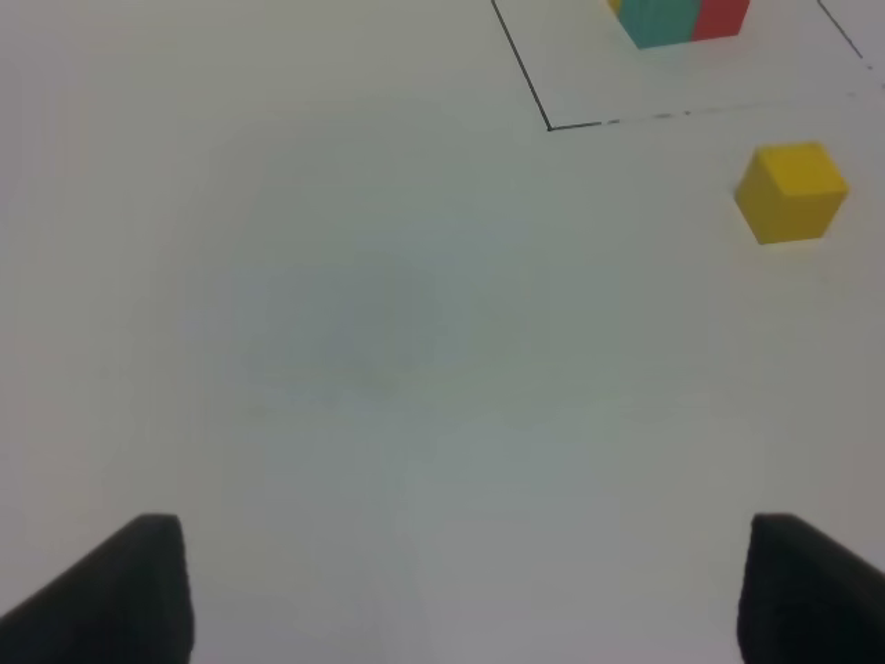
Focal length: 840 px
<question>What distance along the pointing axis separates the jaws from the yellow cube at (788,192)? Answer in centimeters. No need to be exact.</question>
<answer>Estimated 35cm.</answer>
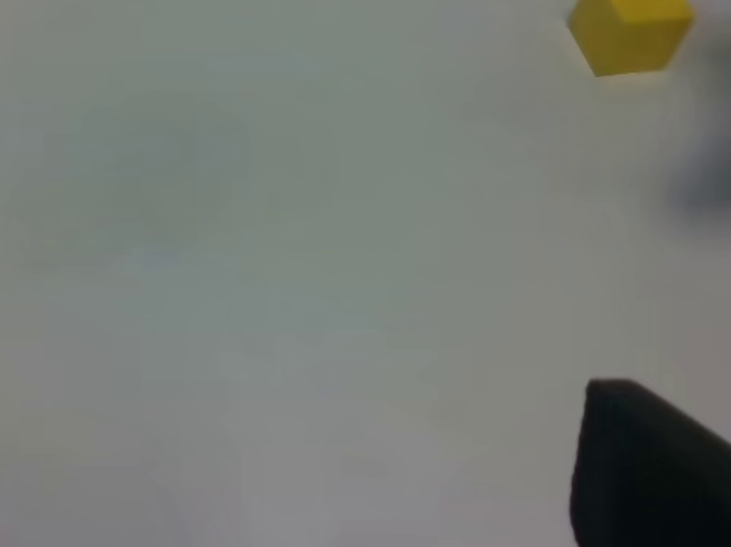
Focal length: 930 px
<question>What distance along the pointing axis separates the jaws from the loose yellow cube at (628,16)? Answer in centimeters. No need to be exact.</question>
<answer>Estimated 35cm.</answer>
